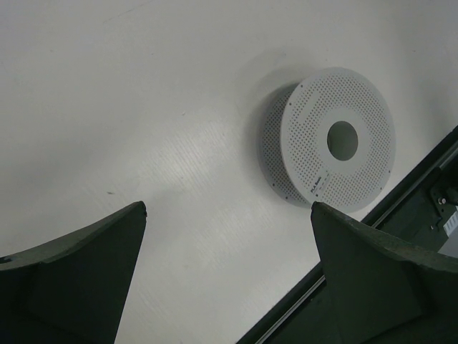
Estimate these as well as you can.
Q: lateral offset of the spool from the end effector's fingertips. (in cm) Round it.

Right by 16 centimetres

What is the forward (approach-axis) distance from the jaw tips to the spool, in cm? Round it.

22 centimetres

